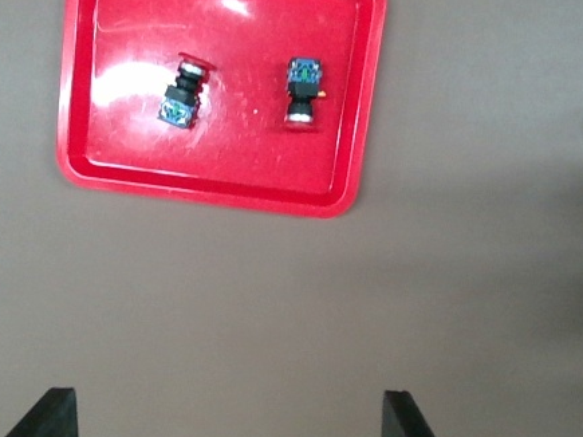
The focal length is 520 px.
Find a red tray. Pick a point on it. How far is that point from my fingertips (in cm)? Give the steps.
Where the fingertips would meet: at (230, 422), depth ≈ 16.4 cm
Red tray: at (146, 2), depth ≈ 56.5 cm
Ahead = object depth - fingertip depth = 56.5 - 16.4 = 40.1 cm
Right of the fingertips ≈ -11.6 cm
Down from the fingertips ≈ -30.6 cm
Total distance = √(ahead² + right² + down²) = √(40.1² + (-11.6)² + (-30.6)²) = 51.8 cm
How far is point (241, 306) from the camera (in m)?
0.63
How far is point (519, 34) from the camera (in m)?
0.57
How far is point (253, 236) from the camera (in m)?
0.61
